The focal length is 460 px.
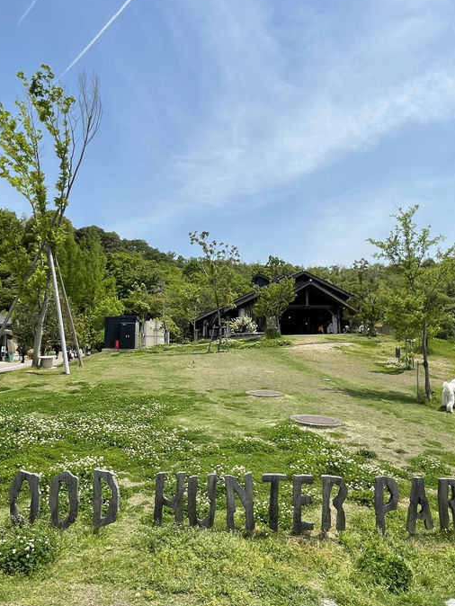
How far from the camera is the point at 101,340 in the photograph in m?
53.9

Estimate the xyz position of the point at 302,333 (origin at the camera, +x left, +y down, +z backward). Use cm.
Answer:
(-894, 363, -5474)

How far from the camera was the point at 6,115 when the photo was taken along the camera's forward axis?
71.3ft

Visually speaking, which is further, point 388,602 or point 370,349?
point 370,349

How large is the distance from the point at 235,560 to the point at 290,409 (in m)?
9.99

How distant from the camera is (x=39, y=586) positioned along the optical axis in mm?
5209

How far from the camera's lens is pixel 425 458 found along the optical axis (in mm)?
11229

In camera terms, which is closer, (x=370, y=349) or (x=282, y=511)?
(x=282, y=511)

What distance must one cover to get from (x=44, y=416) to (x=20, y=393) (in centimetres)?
467

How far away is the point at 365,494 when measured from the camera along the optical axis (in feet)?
28.2

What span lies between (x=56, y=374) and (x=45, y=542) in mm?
17622

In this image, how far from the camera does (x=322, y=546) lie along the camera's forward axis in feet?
21.3

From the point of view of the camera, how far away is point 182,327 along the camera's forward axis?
63157mm

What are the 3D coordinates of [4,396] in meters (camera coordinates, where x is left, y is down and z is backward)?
(7.99, 3.34, -16.14)

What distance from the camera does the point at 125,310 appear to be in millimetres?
72642

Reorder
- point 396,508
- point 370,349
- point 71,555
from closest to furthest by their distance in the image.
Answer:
point 71,555 → point 396,508 → point 370,349

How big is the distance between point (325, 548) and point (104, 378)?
16487mm

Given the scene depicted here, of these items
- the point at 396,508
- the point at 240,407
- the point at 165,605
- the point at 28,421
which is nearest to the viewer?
the point at 165,605

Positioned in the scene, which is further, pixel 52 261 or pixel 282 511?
pixel 52 261

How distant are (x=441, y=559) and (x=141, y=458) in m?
5.87

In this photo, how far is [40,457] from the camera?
31.1 feet

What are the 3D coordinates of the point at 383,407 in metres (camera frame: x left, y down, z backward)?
(-5.92, 3.99, -17.52)

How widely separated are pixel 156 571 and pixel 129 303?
70.5 metres
